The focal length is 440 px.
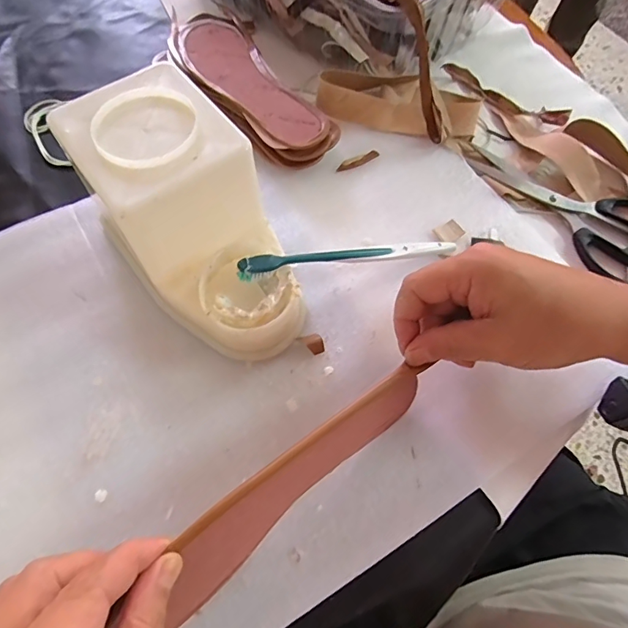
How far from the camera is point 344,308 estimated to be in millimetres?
355

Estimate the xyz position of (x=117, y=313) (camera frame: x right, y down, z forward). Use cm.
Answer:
(-15.5, 0.0, 34.8)

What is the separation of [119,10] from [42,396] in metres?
0.494

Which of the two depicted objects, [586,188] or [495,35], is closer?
[586,188]

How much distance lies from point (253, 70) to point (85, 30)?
9.73 inches

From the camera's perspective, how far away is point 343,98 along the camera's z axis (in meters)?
0.438

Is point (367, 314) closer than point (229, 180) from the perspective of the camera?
No

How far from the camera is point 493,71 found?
21.22 inches

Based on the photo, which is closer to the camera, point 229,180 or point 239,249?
point 229,180

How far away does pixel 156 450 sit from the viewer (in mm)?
306

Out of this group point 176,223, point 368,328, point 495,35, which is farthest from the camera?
point 495,35

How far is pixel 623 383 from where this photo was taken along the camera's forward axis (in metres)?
0.318

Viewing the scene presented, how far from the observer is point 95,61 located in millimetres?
505

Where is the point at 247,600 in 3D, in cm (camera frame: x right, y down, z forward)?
(-4.0, 17.3, 26.7)

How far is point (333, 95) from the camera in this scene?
17.18 inches

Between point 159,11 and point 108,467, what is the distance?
1.773 ft

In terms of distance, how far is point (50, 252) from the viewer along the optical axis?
0.372 m

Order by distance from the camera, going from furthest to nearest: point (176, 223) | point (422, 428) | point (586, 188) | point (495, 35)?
point (495, 35), point (586, 188), point (422, 428), point (176, 223)

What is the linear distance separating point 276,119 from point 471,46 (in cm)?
28.9

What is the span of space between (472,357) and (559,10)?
1.605m

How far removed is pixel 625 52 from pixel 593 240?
1663 mm

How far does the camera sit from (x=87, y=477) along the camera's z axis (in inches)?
11.62

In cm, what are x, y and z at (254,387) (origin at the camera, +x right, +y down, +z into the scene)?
(-4.3, 5.4, 32.4)
